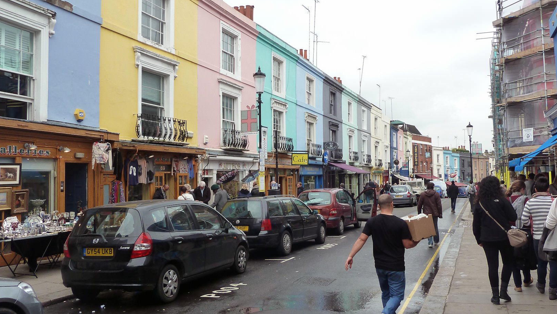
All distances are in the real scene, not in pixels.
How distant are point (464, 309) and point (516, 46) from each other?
2311 centimetres

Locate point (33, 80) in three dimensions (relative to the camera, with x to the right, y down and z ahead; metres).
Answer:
(-5.91, -1.84, 10.64)

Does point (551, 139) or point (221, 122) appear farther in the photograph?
point (221, 122)

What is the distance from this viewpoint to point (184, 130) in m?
15.3

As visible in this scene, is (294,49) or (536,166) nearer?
(536,166)

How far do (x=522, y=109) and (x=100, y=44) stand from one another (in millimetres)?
21828

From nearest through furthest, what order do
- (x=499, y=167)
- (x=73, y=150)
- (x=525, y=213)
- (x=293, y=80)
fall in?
(x=525, y=213)
(x=73, y=150)
(x=293, y=80)
(x=499, y=167)

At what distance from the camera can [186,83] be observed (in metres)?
15.8

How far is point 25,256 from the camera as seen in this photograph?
28.6 feet

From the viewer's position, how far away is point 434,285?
7130mm

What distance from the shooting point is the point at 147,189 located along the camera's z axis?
13957mm

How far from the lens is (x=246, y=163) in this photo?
1968 cm

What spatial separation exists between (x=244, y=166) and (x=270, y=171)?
2.92m

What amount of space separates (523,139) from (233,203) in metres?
17.8

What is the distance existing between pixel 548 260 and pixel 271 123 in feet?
57.3

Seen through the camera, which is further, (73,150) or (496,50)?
(496,50)

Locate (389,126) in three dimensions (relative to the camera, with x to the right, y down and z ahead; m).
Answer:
(12.29, -3.41, 47.72)

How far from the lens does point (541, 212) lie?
19.9 feet

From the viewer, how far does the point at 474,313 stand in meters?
5.45

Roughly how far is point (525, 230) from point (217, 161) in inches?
487

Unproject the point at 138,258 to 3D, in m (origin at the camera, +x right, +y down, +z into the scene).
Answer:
(-2.03, 1.48, 6.35)

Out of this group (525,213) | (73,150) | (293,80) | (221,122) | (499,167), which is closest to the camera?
(525,213)

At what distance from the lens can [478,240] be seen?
5.98 meters
